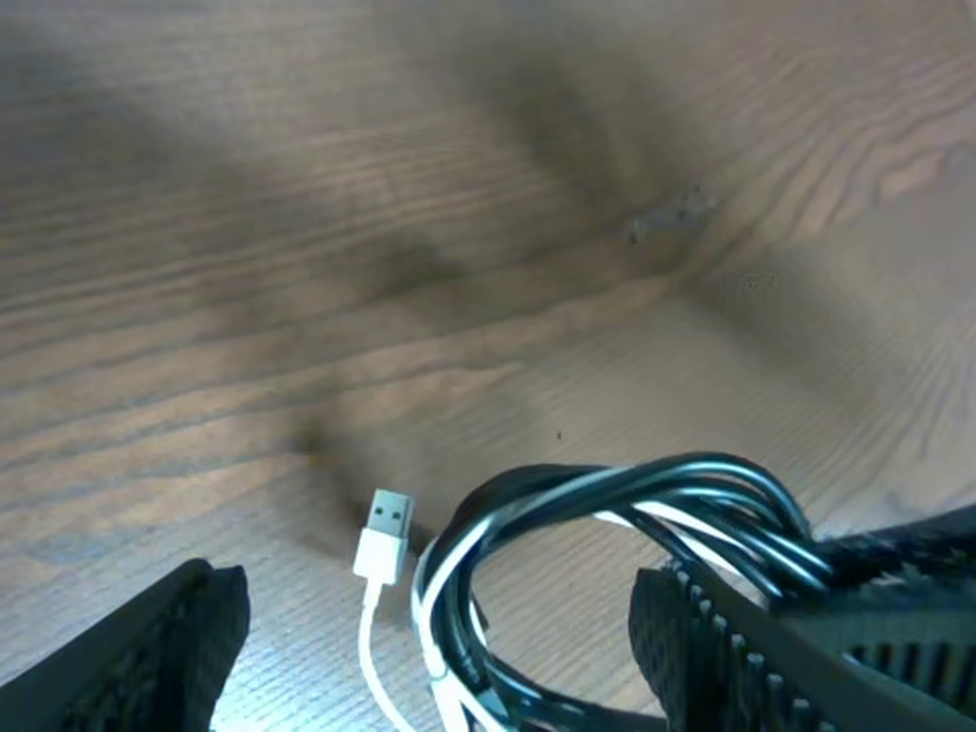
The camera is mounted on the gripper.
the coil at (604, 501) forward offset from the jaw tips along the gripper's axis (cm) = 4.6
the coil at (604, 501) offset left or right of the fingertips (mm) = right: 36
